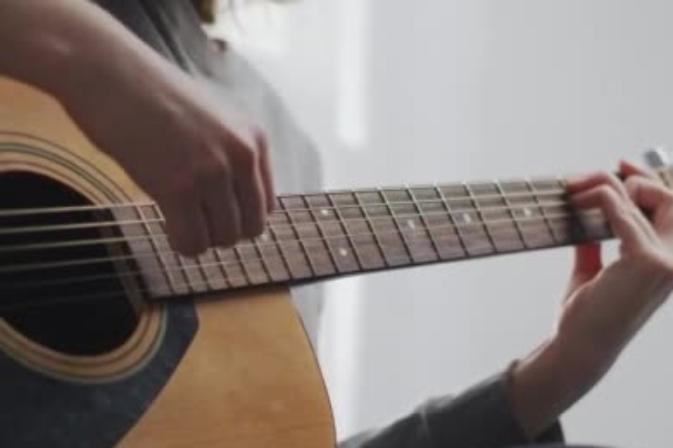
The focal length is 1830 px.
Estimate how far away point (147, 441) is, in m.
1.227
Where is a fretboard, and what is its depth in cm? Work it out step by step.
Position in the image: (364, 233)
Endpoints: (133, 257), (599, 216)
Size in the image = sqrt((599 - 133)^2 + (257 - 216)^2) = 468 px
True size ≈ 36.0 cm
Depth = focal length * true size / size in the image = 1830 * 36.0 / 468 = 140.8 cm
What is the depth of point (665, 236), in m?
1.608
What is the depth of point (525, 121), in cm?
227.2
